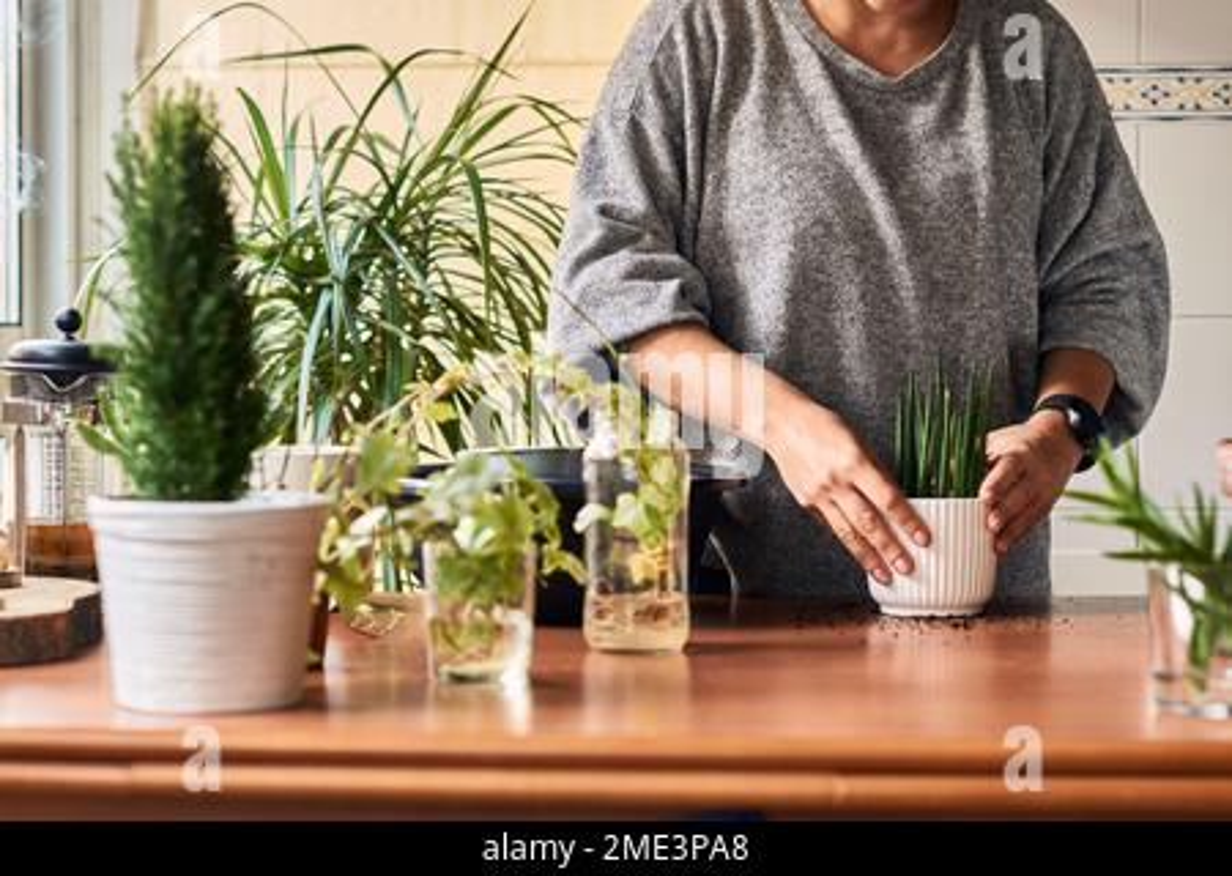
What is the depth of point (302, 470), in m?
1.46
